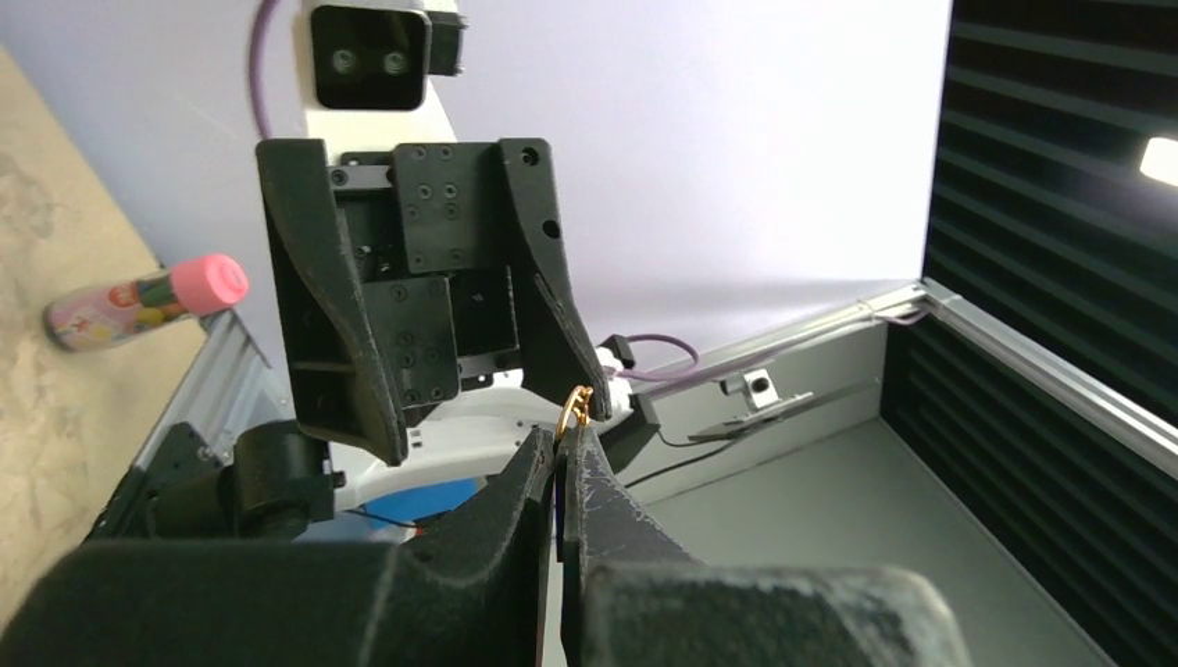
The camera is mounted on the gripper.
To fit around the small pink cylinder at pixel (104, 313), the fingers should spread 39 mm.
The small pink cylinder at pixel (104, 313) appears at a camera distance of 438 mm.
